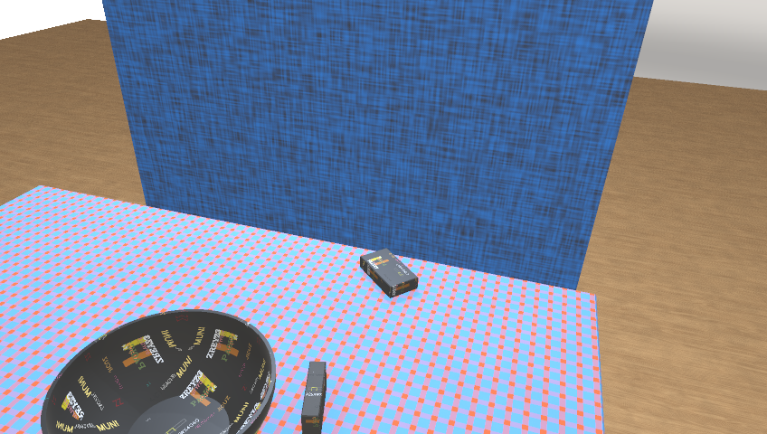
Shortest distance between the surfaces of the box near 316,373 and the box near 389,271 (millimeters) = 154mm
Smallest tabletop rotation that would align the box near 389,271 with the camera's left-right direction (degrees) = 59°
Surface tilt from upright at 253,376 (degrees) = 36°
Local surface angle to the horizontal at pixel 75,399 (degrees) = 66°
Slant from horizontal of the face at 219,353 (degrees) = 53°
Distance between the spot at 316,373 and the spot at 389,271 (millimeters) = 201mm
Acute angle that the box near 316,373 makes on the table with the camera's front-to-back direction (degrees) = 1°
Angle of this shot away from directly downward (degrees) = 60°
